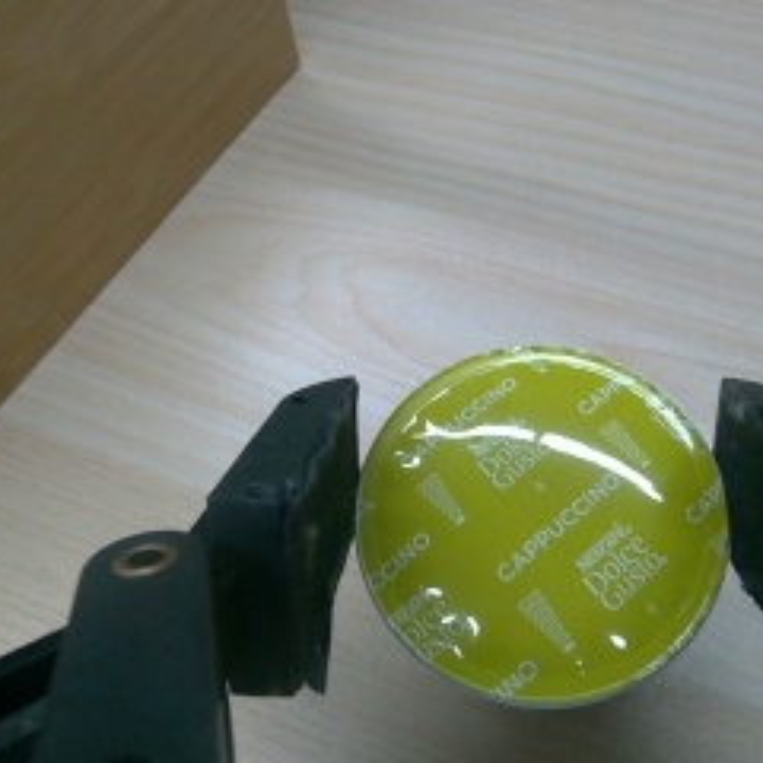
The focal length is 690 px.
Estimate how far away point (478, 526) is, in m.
0.084
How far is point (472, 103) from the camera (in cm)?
22.5
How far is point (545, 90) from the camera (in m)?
0.229
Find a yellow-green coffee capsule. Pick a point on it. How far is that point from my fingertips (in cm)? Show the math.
Where the fingertips would meet: pixel (530, 421), depth ≈ 11.2 cm
Yellow-green coffee capsule: pixel (545, 529), depth ≈ 8.4 cm
Forward = object depth - fingertip depth = 8.4 - 11.2 = -2.8 cm
Right of the fingertips ≈ 0.0 cm
Down from the fingertips ≈ 1.1 cm
Total distance = sqrt(forward^2 + right^2 + down^2) = sqrt((-2.8)^2 + 0.0^2 + 1.1^2) = 3.0 cm
